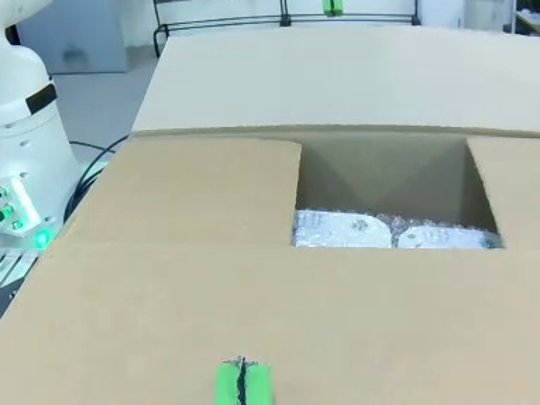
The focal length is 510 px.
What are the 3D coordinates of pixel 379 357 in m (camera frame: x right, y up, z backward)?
(0.039, -0.053, -0.169)

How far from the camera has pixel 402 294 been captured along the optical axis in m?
0.194

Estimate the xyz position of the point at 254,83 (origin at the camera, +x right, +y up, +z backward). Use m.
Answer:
(-0.010, 0.084, -0.357)

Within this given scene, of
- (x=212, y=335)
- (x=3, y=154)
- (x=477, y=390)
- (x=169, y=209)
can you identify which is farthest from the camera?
(x=3, y=154)

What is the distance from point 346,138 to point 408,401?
0.204 m

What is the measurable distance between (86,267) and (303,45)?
24.7 centimetres

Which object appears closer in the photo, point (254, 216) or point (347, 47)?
point (254, 216)

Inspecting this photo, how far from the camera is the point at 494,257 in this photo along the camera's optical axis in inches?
8.10

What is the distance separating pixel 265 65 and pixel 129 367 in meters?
0.260

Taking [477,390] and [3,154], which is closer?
[477,390]

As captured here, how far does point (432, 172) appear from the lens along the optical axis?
1.105 ft

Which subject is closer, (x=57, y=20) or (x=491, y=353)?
(x=491, y=353)

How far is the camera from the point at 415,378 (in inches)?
6.30

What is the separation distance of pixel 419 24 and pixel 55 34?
2849 mm

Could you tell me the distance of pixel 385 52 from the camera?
0.370 metres

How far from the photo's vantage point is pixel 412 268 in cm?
20.6

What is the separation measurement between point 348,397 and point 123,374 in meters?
0.080

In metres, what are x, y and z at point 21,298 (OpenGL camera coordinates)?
(-0.110, -0.041, -0.206)

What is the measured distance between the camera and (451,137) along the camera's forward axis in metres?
0.316

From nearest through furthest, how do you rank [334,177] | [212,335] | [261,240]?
[212,335]
[261,240]
[334,177]

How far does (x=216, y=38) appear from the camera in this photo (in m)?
0.406

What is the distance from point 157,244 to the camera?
231 mm

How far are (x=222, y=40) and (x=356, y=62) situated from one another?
0.114 metres
